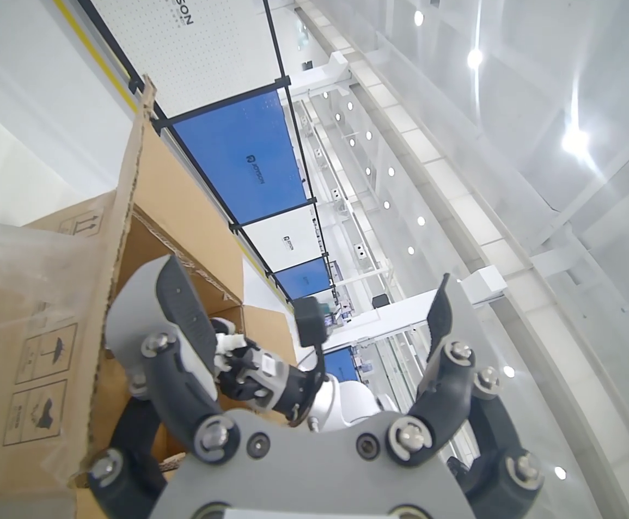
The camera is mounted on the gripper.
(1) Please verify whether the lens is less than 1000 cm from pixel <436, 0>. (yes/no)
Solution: yes
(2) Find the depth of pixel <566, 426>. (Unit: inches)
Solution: I'd estimate 239.9 in.
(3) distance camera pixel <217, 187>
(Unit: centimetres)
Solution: About 291.7 cm.
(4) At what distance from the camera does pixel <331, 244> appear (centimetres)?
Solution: That's 890.9 cm.
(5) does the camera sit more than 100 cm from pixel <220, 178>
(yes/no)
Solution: yes
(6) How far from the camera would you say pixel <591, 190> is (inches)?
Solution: Estimated at 188.5 in.
